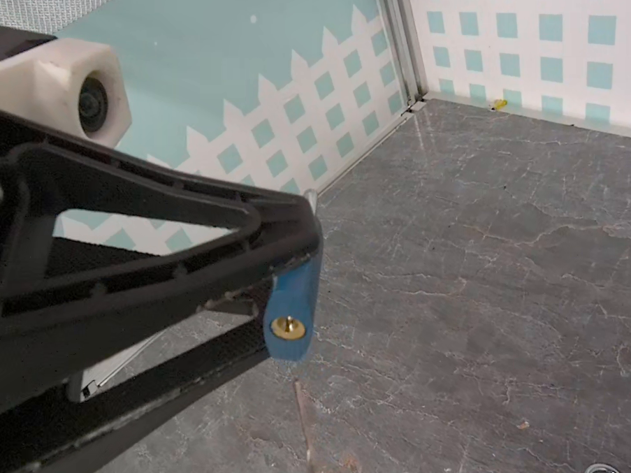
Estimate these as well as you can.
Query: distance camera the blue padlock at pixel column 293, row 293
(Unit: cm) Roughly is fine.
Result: Estimated at 10 cm.
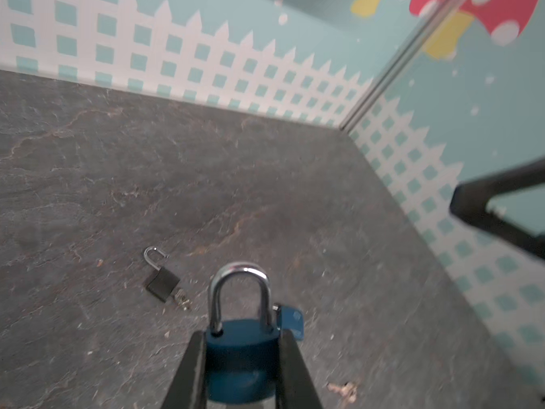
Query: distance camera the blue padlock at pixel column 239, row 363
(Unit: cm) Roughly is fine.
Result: Estimated at 8 cm.
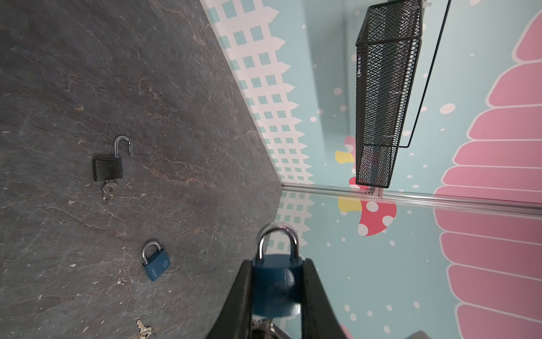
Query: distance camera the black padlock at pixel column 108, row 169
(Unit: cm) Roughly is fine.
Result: Estimated at 26 cm.
